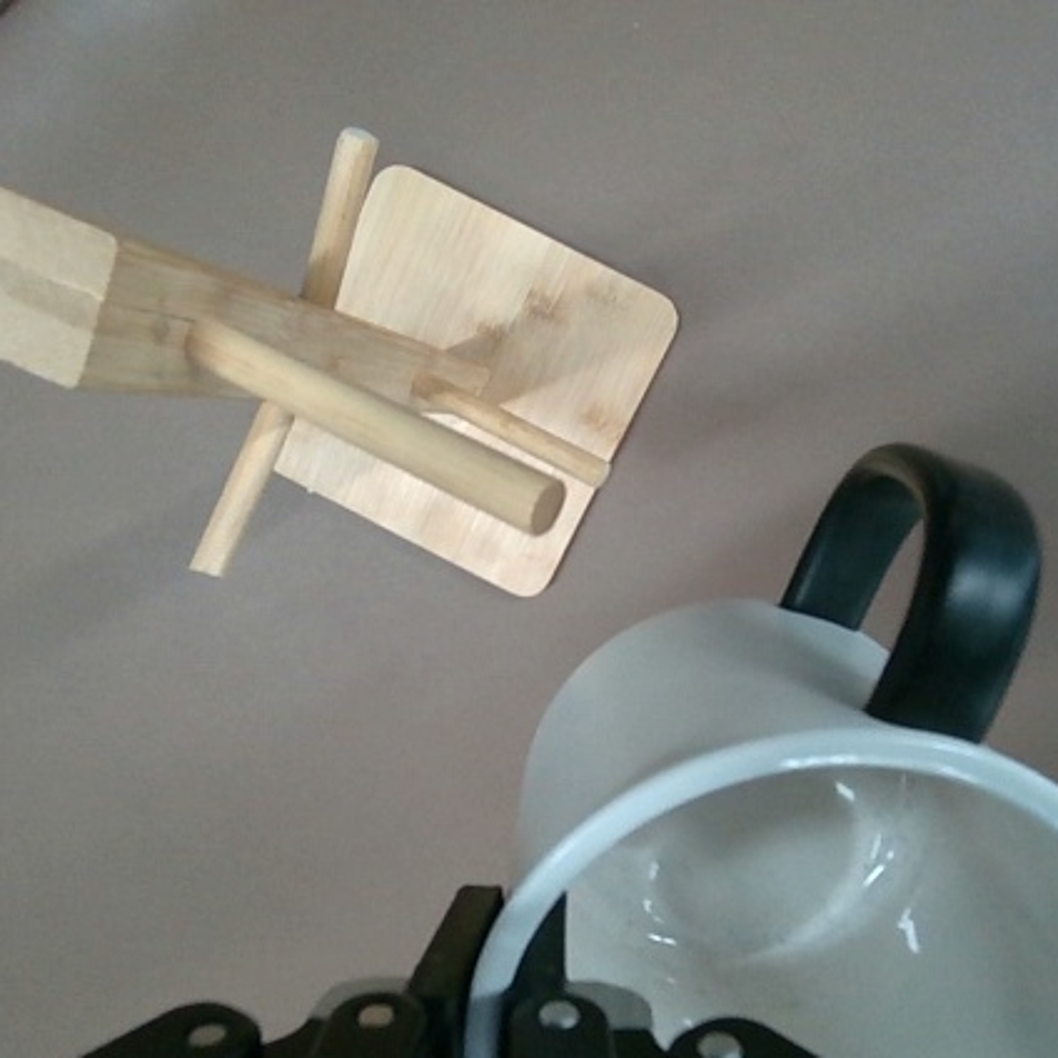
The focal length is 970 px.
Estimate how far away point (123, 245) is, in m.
0.147
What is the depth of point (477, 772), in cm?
51.2
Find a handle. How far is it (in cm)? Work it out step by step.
Position in the image: (961, 637)
Edge pixels: (866, 710), (970, 466)
Size in pixels = sqrt((970 - 866)^2 + (710 - 466)^2) = 265 px
Actual size: about 3.3 cm
Distance = focal length * actual size / size in pixels = 970 * 3.3 / 265 = 12.1 cm
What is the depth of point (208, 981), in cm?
55.0
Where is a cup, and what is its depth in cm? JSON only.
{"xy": [779, 834], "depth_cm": 19.9}
